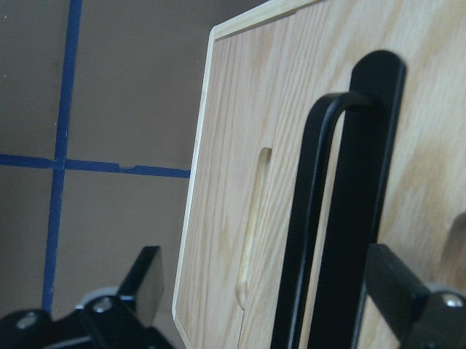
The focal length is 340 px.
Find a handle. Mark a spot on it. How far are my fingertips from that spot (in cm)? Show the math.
Where the fingertips would meet: at (263, 256), depth ~ 15.9 cm
Handle: at (371, 103), depth ~ 14.8 cm
Ahead = object depth - fingertip depth = 14.8 - 15.9 = -1.1 cm
Right of the fingertips ~ 4.6 cm
Down from the fingertips ~ -6.9 cm
Distance = sqrt(ahead**2 + right**2 + down**2) = sqrt((-1.1)**2 + 4.6**2 + (-6.9)**2) = 8.4 cm
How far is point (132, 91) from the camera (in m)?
0.34
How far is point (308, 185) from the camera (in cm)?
14.3
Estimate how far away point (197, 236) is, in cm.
34.9
